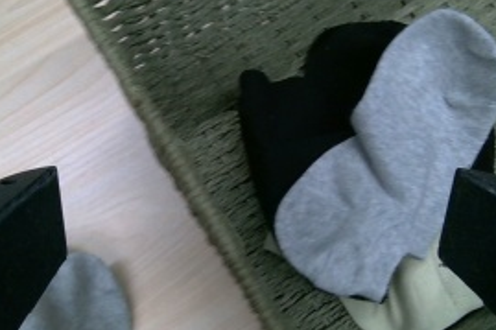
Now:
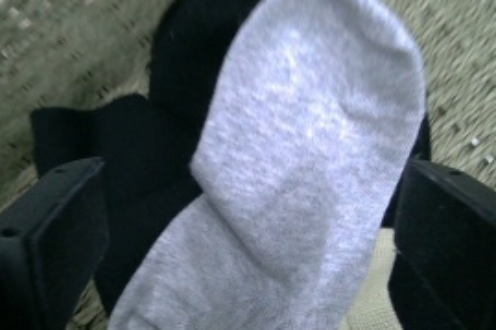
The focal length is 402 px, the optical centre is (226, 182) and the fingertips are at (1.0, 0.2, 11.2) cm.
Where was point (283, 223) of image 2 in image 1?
[405, 158]
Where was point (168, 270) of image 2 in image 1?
[317, 184]
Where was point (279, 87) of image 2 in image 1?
[410, 76]
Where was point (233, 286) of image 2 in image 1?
[368, 192]
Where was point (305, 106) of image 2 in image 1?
[423, 92]
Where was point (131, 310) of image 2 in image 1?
[293, 203]
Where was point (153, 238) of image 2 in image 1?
[310, 162]
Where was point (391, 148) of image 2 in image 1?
[477, 127]
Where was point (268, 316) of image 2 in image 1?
[389, 216]
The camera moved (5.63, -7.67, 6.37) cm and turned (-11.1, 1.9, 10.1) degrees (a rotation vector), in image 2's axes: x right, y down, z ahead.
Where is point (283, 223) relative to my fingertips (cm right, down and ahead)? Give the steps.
In image 1: (405, 158)
Lens distortion: small
With the camera's turn undone = (405, 158) rotated by (11.1, -1.9, -10.1) degrees = (382, 48)
Parallax in y = 48 - 223 = -175 px
Pixels from centre = 48 - 182 = -134 px
Depth = (focal length × move down - pixels from centre × move ahead) / parallax = (402 × (-7.67) - (-134) × 6.37) / (-175) = (-3083.34 - (-853.58)) / (-175) = -2229.76 / (-175) = 12.7 cm
Right of the camera = (x - centre x) × depth / focal length = (283 - 226) × 12.7 / 402 = 1.8 cm
Down from the camera = (y - centre y) × depth / focal length = (223 - 182) × 12.7 / 402 = 1.3 cm
Offset = (right, down, depth) - fingertips = (1.8, 1.3, 12.7) - (1.0, 0.2, 11.2) = (0.8, 1.1, 1.5) cm
Would the fingertips close on that exact spot? maybe
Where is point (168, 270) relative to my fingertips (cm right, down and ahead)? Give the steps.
In image 1: (317, 184)
Lens distortion: small
With the camera's turn undone = (317, 184) rotated by (11.1, -1.9, -10.1) degrees = (297, 91)
Parallax in y = 91 - 270 = -179 px
Pixels from centre = 91 - 182 = -91 px
Depth = (focal length × move down - pixels from centre × move ahead) / parallax = (402 × (-7.67) - (-91) × 6.37) / (-179) = (-3083.34 - (-579.67)) / (-179) = -2503.67 / (-179) = 14.0 cm
Right of the camera = (x - centre x) × depth / focal length = (168 - 226) × 14.0 / 402 = -2.0 cm
Down from the camera = (y - centre y) × depth / focal length = (270 - 182) × 14.0 / 402 = 3.1 cm
Offset = (right, down, depth) - fingertips = (-2.0, 3.1, 14.0) - (1.0, 0.2, 11.2) = (-3.0, 2.9, 2.8) cm
Would the fingertips close on that exact spot? no
